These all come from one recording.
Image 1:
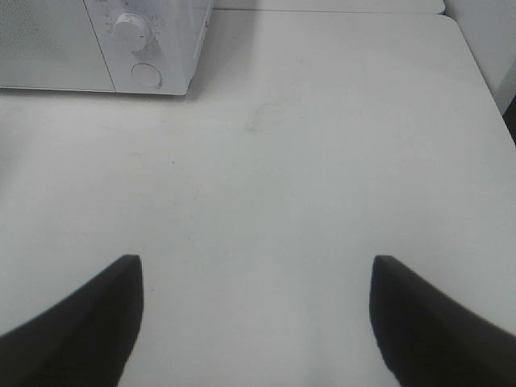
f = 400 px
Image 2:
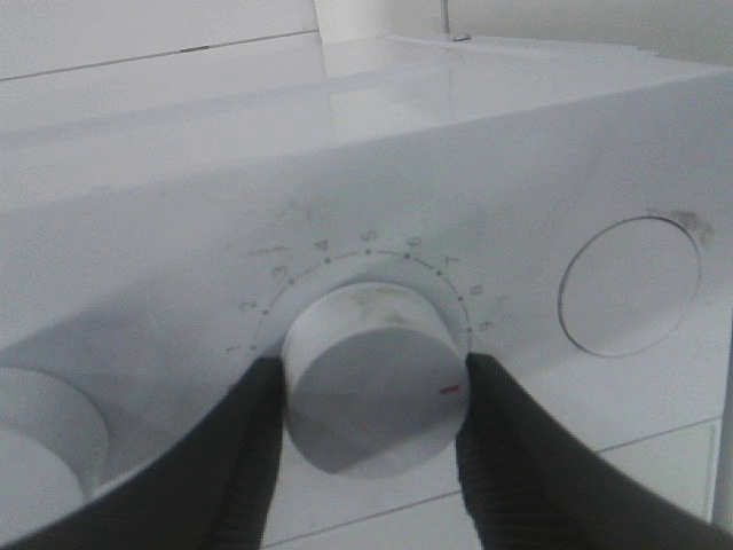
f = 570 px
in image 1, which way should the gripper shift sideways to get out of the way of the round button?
right
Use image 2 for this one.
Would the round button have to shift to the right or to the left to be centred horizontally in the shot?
left
